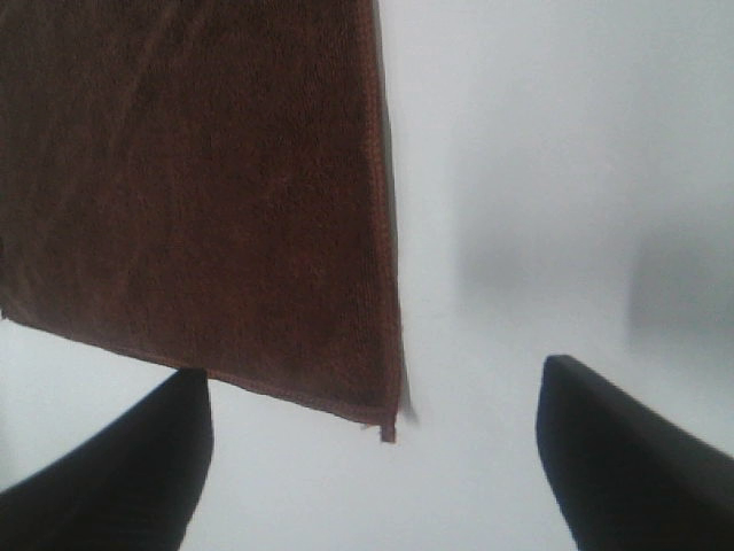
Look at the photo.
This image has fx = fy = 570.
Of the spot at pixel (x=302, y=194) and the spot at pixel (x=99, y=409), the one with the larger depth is the spot at pixel (x=99, y=409).
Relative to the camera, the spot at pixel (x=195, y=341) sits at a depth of 24.9 centimeters.
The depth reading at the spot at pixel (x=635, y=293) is 13.5 centimeters.
